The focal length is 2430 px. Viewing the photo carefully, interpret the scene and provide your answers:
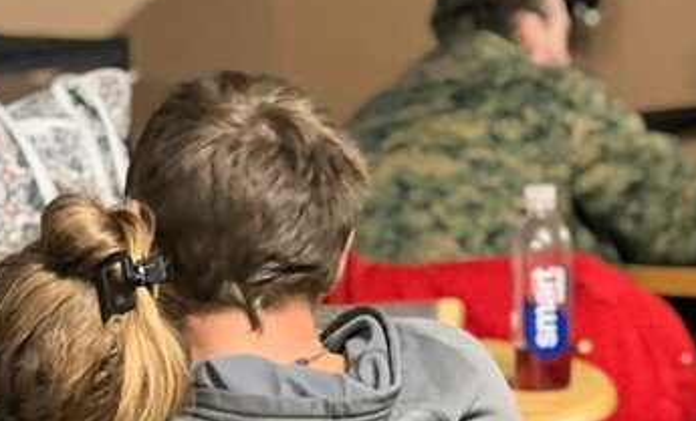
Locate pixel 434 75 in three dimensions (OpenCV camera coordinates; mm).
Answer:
(135, -211, 3803)

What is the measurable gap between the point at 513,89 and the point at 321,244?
70.2 inches

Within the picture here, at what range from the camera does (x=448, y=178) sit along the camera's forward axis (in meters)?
3.60

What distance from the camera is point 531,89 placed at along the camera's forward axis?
3.73m

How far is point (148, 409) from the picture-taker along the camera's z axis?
178cm

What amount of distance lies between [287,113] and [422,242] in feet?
5.11

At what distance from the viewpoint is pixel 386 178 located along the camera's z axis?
3621 millimetres

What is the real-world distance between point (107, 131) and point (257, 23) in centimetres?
151

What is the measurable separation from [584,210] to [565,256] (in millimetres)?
479

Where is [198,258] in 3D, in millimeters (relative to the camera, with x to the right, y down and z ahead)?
(-120, 39, 1967)

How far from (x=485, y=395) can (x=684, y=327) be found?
1703 mm

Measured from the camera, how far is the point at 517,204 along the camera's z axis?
3.60 metres

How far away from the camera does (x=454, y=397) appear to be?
1.95m

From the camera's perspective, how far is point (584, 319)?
3430 millimetres

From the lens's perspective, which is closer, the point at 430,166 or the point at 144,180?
the point at 144,180

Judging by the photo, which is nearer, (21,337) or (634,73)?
(21,337)

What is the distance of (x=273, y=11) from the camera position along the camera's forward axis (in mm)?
5006

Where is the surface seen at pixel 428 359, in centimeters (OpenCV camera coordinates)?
(7, 12, 200)

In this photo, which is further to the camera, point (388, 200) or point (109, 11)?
point (109, 11)

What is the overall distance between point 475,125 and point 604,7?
80cm

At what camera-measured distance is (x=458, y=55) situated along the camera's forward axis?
381cm

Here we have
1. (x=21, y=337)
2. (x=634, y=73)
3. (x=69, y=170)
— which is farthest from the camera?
(x=634, y=73)

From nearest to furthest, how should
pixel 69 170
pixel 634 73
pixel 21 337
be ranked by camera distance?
pixel 21 337
pixel 69 170
pixel 634 73
